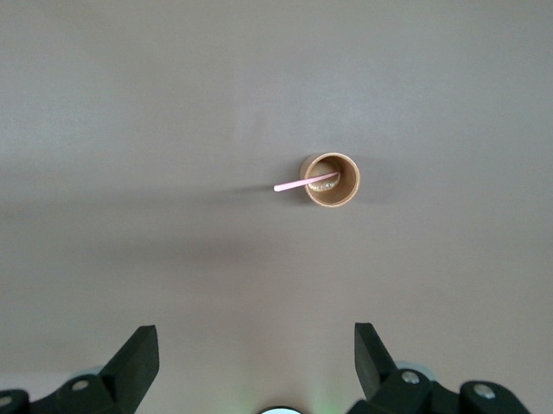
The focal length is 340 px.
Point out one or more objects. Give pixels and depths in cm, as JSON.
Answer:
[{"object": "chopstick", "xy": [302, 182], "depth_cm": 54.5}]

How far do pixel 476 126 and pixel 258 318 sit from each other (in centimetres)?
54.1

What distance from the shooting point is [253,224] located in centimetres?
62.9

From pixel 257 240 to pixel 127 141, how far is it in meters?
0.297

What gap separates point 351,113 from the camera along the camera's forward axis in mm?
587

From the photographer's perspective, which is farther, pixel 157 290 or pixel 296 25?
pixel 157 290

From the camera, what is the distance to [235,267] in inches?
25.44

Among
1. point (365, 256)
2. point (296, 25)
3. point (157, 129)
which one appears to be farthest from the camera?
point (365, 256)

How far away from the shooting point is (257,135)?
0.597 m

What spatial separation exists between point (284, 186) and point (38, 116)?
461mm

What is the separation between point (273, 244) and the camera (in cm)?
63.6

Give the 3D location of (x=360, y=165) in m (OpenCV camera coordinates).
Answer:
(0.148, -0.078, 0.604)

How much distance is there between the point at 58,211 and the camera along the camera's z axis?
24.76 inches

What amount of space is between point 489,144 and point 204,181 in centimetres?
51.8

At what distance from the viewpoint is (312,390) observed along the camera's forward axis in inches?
27.40

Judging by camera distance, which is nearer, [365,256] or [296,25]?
[296,25]

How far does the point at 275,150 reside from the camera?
1.973 feet

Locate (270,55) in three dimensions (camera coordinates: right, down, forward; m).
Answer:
(-0.013, -0.262, 0.569)
